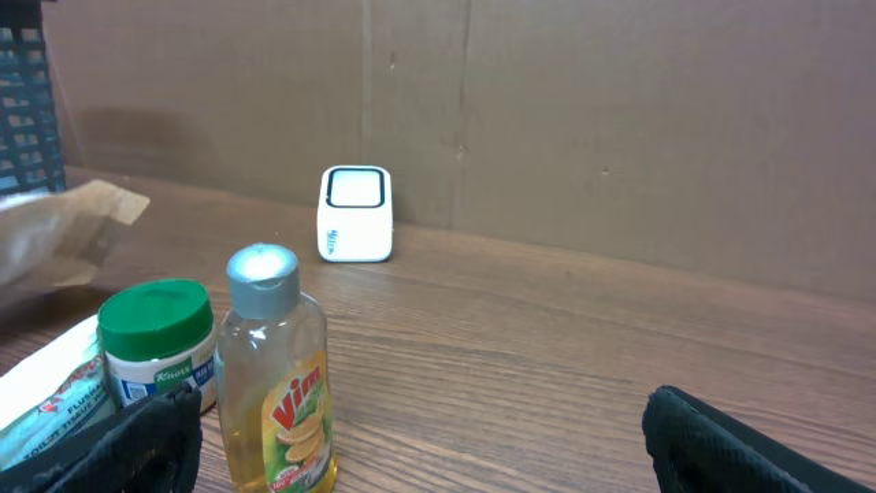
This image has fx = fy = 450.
Is 'go right' good advice for getting the gripper to the bottle seen at <271, 375>, judging by the camera view?
no

When adding a border on one side to centre the Pantree snack bag seen at <56, 382>, which side gets the border, right or left?
left

